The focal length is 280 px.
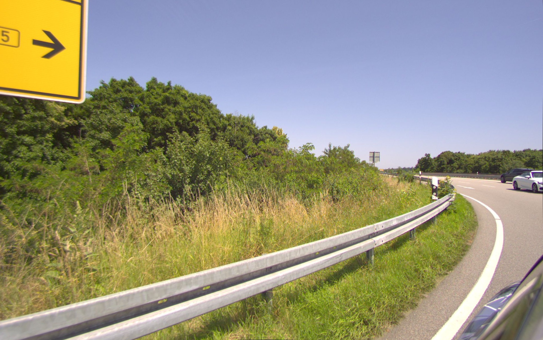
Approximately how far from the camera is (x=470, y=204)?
11.2m

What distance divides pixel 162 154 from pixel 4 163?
1555cm

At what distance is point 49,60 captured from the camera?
2941 millimetres

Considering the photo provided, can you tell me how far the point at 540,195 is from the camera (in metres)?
15.6

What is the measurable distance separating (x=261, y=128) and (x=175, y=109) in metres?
15.6

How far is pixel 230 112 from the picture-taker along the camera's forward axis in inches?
1626

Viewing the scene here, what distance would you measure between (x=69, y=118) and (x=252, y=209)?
38765 millimetres

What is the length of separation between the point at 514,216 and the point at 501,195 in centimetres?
907

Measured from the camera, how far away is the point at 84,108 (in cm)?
3627

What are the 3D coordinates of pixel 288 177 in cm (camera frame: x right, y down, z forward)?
(70, 36, 946)

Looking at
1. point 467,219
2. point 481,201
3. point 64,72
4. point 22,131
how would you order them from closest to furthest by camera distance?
point 64,72 < point 467,219 < point 481,201 < point 22,131

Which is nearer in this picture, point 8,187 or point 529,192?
point 8,187

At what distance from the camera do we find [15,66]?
2.81 meters

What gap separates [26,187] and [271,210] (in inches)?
228

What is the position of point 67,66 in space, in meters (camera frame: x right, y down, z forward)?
(-2.16, -1.04, 3.02)

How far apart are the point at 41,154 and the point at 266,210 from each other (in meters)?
17.4

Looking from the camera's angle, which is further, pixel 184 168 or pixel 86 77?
pixel 184 168

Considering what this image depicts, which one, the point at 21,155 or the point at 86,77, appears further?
the point at 21,155

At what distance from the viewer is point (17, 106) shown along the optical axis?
1731 cm

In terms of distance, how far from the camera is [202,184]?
25.1 ft

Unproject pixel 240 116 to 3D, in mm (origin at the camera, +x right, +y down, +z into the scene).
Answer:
(-4246, -7595, 44199)

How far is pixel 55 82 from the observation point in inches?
117

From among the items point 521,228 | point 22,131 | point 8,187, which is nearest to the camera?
point 8,187
